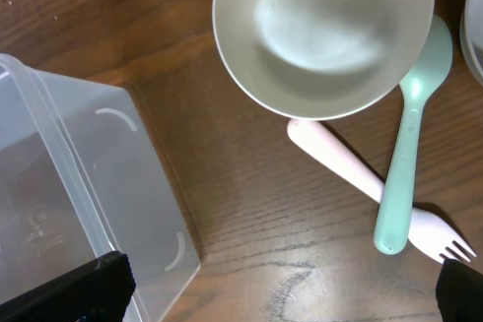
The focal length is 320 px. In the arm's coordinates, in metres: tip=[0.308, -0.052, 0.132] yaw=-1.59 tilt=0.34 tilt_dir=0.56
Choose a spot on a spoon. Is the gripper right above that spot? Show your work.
Spoon: at (426, 76)
Spot straight below the gripper: (318, 185)
Error right in the image ≈ 0.067 m
Error up in the image ≈ 0.075 m
Image right, in the arm's axes = (cos(yaw), sin(yaw)) = (cos(-1.59), sin(-1.59)) = (-0.019, -1.000)
Image up, in the arm's axes = (-sin(yaw), cos(yaw)) = (1.000, -0.019)
Move = error right × image right + error up × image up = 0.067 × (-0.019, -1.000) + 0.075 × (1.000, -0.019) = (0.074, -0.068) m
Target = tip + move = (0.308, -0.052) + (0.074, -0.068) = (0.382, -0.120) m
Distance to move = √(0.074² + (-0.068)²) = 0.100 m
Lined up (within 0.02 m)? 0.100 ≥ 0.02, so no
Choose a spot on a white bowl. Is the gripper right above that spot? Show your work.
White bowl: at (320, 46)
Spot straight below the gripper: (318, 185)
Error right in the image ≈ -0.001 m
Error up in the image ≈ 0.097 m
Image right, in the arm's axes = (cos(yaw), sin(yaw)) = (cos(-1.59), sin(-1.59)) = (-0.019, -1.000)
Image up, in the arm's axes = (-sin(yaw), cos(yaw)) = (1.000, -0.019)
Move = error right × image right + error up × image up = -0.001 × (-0.019, -1.000) + 0.097 × (1.000, -0.019) = (0.097, -0.001) m
Target = tip + move = (0.308, -0.052) + (0.097, -0.001) = (0.405, -0.053) m
Distance to move = √(0.097² + (-0.001)²) = 0.097 m
Lined up (within 0.02 m)? 0.097 ≥ 0.02, so no
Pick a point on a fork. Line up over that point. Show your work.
Fork: at (435, 238)
Spot straight below the gripper: (318, 185)
Error right in the image ≈ 0.081 m
Error up in the image ≈ -0.032 m
Image right, in the arm's axes = (cos(yaw), sin(yaw)) = (cos(-1.59), sin(-1.59)) = (-0.019, -1.000)
Image up, in the arm's axes = (-sin(yaw), cos(yaw)) = (1.000, -0.019)
Move = error right × image right + error up × image up = 0.081 × (-0.019, -1.000) + (-0.032) × (1.000, -0.019) = (-0.034, -0.080) m
Target = tip + move = (0.308, -0.052) + (-0.034, -0.080) = (0.274, -0.132) m
Distance to move = √((-0.034)² + (-0.080)²) = 0.087 m
Lined up already (within 0.02 m)? 0.087 ≥ 0.02, so no
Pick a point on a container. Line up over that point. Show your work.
Container: at (30, 207)
Spot straight below the gripper: (318, 185)
Error right in the image ≈ -0.262 m
Error up in the image ≈ -0.034 m
Image right, in the arm's axes = (cos(yaw), sin(yaw)) = (cos(-1.59), sin(-1.59)) = (-0.019, -1.000)
Image up, in the arm's axes = (-sin(yaw), cos(yaw)) = (1.000, -0.019)
Move = error right × image right + error up × image up = -0.262 × (-0.019, -1.000) + (-0.034) × (1.000, -0.019) = (-0.029, 0.263) m
Target = tip + move = (0.308, -0.052) + (-0.029, 0.263) = (0.279, 0.211) m
Distance to move = √((-0.029)² + 0.263²) = 0.265 m
Lined up already (within 0.02 m)? 0.265 ≥ 0.02, so no
